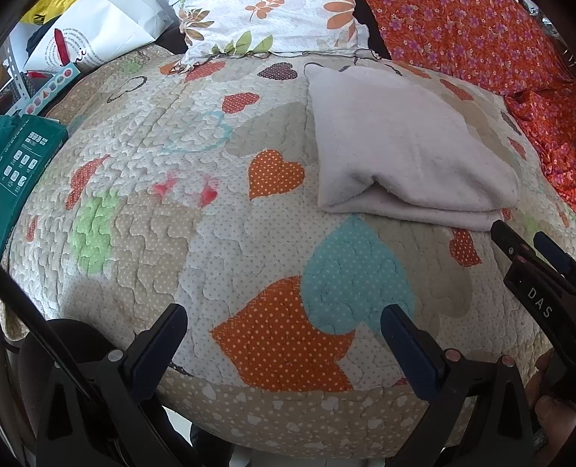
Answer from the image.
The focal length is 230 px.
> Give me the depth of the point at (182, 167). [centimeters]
That's 22.0 centimeters.
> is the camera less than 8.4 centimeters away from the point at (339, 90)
Nope.
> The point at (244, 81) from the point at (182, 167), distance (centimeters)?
Roughly 21.8 centimeters.
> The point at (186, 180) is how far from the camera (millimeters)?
The camera is 208 millimeters from the point at (186, 180).
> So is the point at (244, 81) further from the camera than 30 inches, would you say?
Nope.
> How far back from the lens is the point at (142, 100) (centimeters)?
It's roughly 31.3 centimeters from the lens.
